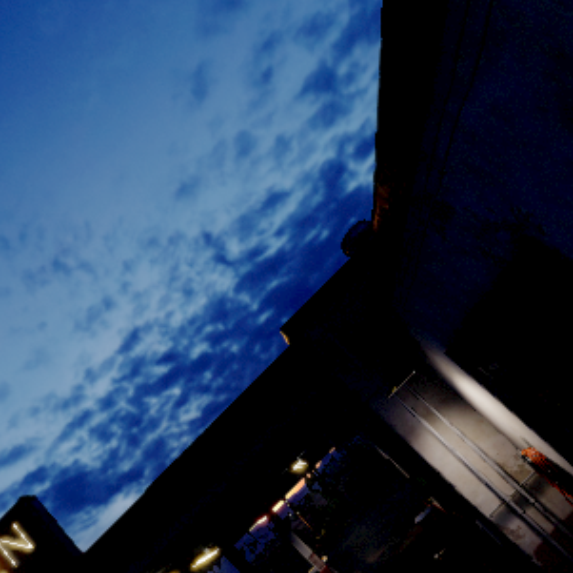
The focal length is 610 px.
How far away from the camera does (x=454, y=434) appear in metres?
8.06

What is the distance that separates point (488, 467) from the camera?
7.90 metres

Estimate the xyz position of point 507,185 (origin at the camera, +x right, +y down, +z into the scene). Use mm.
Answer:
(1094, -463, 3402)

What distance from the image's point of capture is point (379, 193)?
4565 millimetres

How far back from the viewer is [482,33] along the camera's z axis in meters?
2.66

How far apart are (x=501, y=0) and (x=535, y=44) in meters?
0.20

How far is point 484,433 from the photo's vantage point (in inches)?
316

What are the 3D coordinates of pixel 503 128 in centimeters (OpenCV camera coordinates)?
(95, -67, 306)

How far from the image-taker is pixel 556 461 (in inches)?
272

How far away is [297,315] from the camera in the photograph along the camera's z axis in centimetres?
867

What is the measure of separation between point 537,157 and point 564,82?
50cm

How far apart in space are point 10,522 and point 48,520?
72cm

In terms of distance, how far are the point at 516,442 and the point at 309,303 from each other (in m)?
3.20

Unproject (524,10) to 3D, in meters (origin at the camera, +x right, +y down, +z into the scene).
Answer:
(0.80, -0.92, 2.45)

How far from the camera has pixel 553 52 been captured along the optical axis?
8.19 feet

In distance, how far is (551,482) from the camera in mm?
7307
